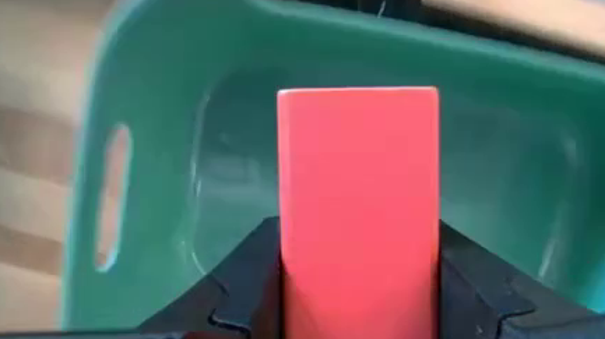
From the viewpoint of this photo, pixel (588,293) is 21 centimeters away.
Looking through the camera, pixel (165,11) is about 12 centimeters away.
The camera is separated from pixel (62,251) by 21 centimeters.
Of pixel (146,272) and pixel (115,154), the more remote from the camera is pixel (115,154).
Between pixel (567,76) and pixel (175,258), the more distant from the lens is pixel (175,258).
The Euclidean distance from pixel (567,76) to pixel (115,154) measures 19 centimeters.
